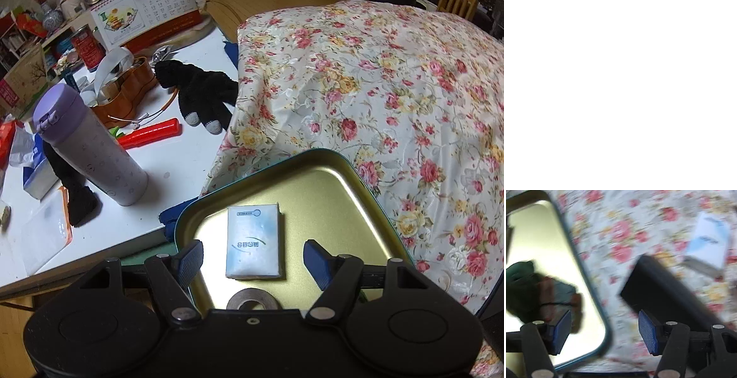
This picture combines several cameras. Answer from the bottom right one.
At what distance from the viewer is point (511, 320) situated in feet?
0.920

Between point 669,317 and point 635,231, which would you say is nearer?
point 669,317

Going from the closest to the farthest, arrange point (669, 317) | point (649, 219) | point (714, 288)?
point (669, 317) < point (714, 288) < point (649, 219)

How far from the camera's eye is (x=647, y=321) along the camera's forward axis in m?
0.114

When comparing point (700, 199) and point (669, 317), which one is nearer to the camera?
point (669, 317)

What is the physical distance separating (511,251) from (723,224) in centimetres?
32.0

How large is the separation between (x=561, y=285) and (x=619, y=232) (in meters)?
0.099

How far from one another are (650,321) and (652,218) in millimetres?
195

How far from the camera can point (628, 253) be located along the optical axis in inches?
10.31

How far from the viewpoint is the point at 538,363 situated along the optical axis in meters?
0.062

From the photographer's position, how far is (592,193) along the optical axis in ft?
0.962

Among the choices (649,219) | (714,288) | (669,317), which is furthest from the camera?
(649,219)

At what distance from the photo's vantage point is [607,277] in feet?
0.881

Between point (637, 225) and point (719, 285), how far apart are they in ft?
0.423

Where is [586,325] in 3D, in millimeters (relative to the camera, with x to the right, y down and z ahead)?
(-46, 56, 284)

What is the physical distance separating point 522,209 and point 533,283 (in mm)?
176

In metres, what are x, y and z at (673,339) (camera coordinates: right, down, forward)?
(0.021, 0.022, 0.083)

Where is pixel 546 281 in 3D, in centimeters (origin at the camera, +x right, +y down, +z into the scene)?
(-9.0, -0.2, 25.1)

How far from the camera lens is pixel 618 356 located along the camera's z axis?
0.864 feet

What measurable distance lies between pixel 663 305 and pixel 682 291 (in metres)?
0.024

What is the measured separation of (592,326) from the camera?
0.283m

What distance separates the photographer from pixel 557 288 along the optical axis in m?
0.253

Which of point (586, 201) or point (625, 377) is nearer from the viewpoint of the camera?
point (625, 377)
